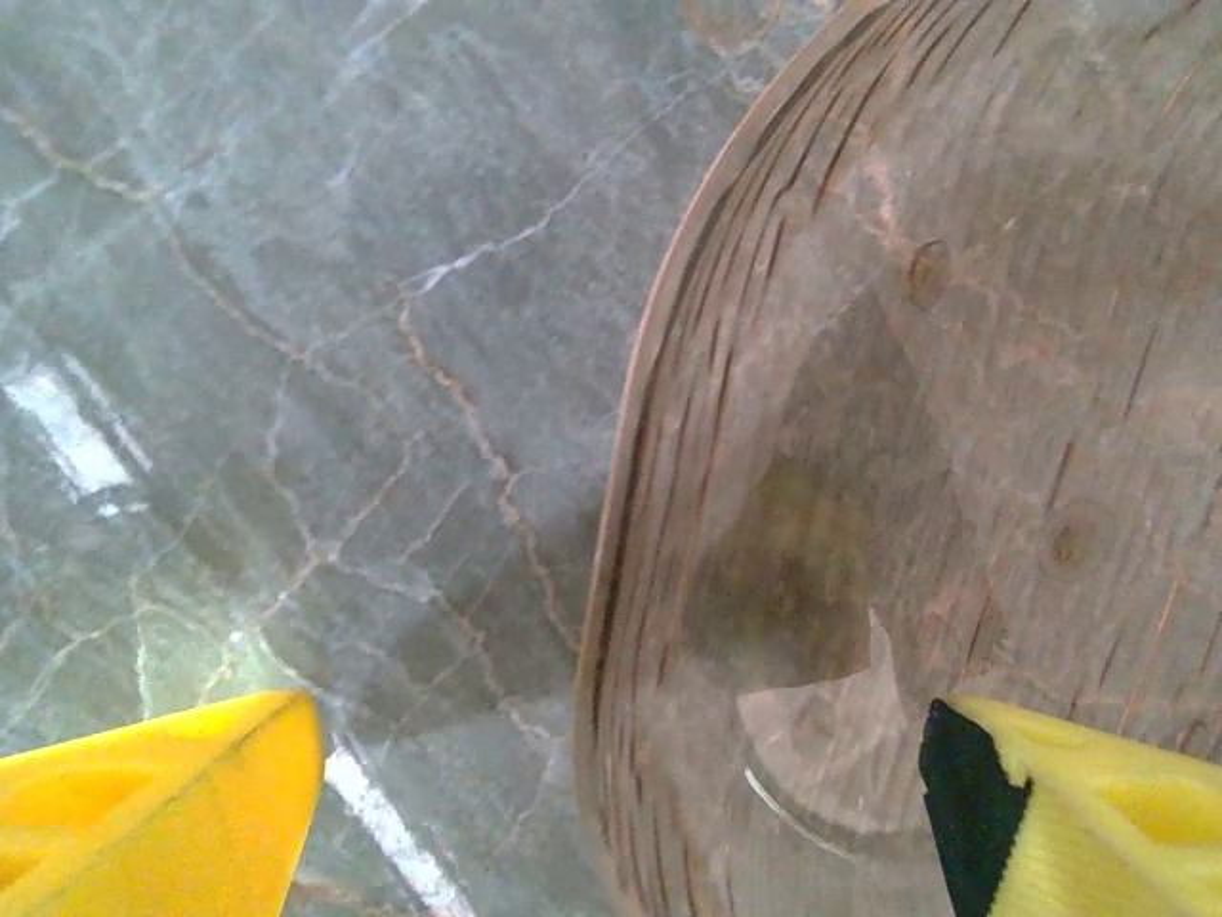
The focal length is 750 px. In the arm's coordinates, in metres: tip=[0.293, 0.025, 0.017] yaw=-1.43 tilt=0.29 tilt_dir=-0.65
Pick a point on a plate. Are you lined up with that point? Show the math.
Plate: pixel (917, 383)
Going straight down, the gripper lands at: (599, 704)
Offset right in the picture ≈ 0.042 m
Offset up in the picture ≈ 0.041 m
Picture right, in the arm's axes = (cos(yaw), sin(yaw)) = (cos(-1.43), sin(-1.43)) = (0.140, -0.990)
Picture up, in the arm's axes = (-sin(yaw), cos(yaw)) = (0.990, 0.140)
Move = offset right * picture right + offset up * picture up = 0.042 * (0.140, -0.990) + 0.041 * (0.990, 0.140) = (0.046, -0.036) m
Goal = tip + move = (0.293, 0.025) + (0.046, -0.036) = (0.339, -0.011) m
Distance to move = sqrt(0.046^2 + (-0.036)^2) = 0.058 m
Lined up (within 0.02 m)? 0.058 >= 0.02, so no
